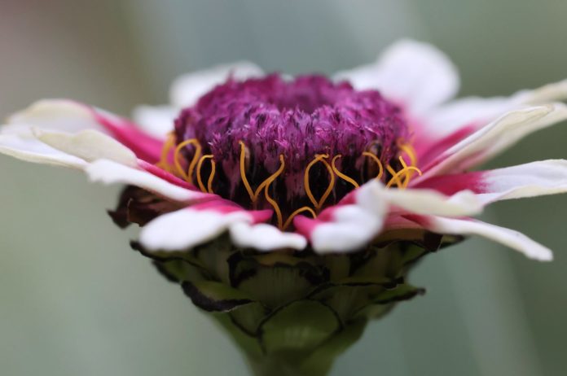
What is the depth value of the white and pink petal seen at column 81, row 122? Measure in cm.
11 cm
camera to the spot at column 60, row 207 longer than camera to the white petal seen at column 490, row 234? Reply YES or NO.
YES
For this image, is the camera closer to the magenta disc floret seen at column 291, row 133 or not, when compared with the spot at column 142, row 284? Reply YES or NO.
YES
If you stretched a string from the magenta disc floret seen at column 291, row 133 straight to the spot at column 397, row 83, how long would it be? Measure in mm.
34 mm
